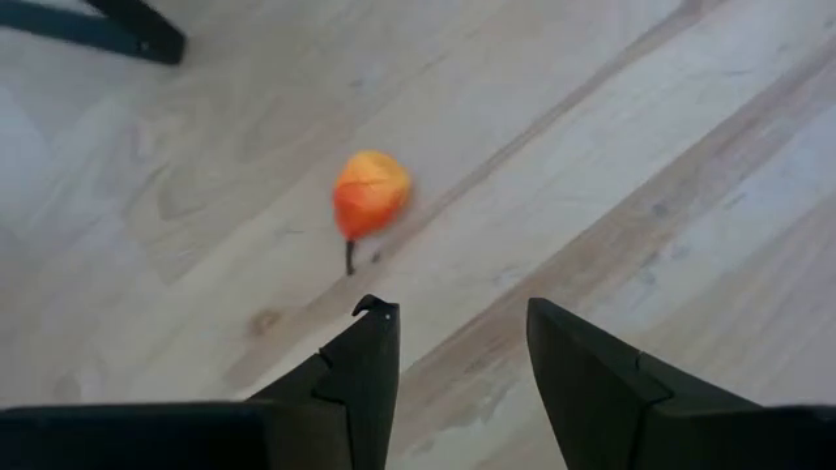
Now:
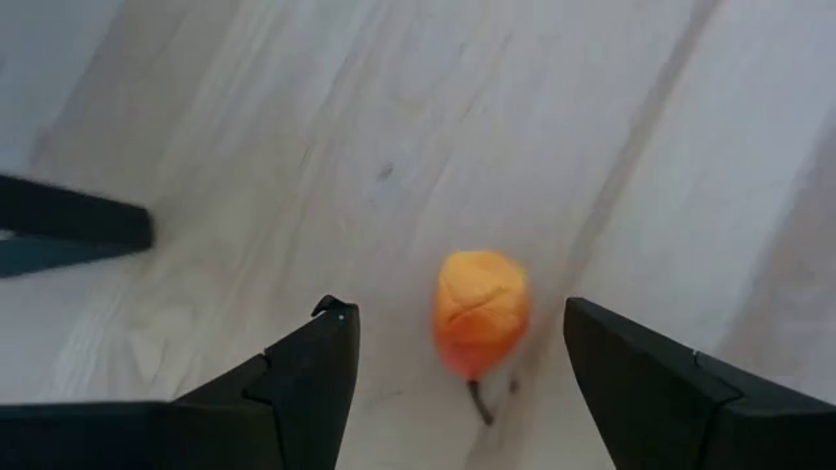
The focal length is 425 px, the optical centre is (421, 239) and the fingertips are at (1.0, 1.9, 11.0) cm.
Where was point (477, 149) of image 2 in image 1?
[423, 95]
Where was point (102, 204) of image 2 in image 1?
[159, 19]
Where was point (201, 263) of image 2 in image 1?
[207, 92]
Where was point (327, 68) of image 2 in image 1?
out of view
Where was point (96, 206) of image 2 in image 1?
[152, 17]
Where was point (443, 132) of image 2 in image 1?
[406, 74]
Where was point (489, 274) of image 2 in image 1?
[382, 170]
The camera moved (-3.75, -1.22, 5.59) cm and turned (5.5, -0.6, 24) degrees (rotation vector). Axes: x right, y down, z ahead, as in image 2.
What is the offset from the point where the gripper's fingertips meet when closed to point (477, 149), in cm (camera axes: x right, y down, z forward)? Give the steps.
Match in image 1: (423, 95)
Lens distortion: small
Without the rotation = (423, 95) rotated by (-5.5, 0.6, -24) degrees = (378, 148)
Shift in x = 378 − 477 = -99 px
Pixels from centre = 378 − 421 = -43 px
Depth = (focal length × move right − pixels from centre × move ahead) ÷ shift = (425 × (-3.75) − (-43) × 5.59) ÷ (-99) = (-1593.75 − (-240.37)) ÷ (-99) = -1353.38 ÷ (-99) = 13.7 cm
Right of the camera = (x − centre x) × depth ÷ focal length = (477 − 421) × 13.7 ÷ 425 = 1.8 cm
Down from the camera = (y − centre y) × depth ÷ focal length = (149 − 239) × 13.7 ÷ 425 = -2.9 cm
From the fingertips = (right, down, depth) − fingertips = (1.8, -2.9, 13.7) − (1.0, 1.9, 11.0) = (0.8, -4.8, 2.7) cm
If I closed now, would that point be between the fingertips? no
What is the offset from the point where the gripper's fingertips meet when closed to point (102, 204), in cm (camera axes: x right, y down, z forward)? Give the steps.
Match in image 1: (159, 19)
Lens distortion: small, but the shift is too small to rely on once the turn is undone
Depth by eye ≈ 13.0 cm
Right of the camera = (x − centre x) × depth ÷ focal length = (102 − 421) × 13.0 ÷ 425 = -9.8 cm
Down from the camera = (y − centre y) × depth ÷ focal length = (204 − 239) × 13.0 ÷ 425 = -1.1 cm
From the fingertips = (right, down, depth) − fingertips = (-9.8, -1.1, 13.0) − (1.0, 1.9, 11.0) = (-10.8, -3.0, 2.0) cm
If I closed now, would that point be between the fingertips? no
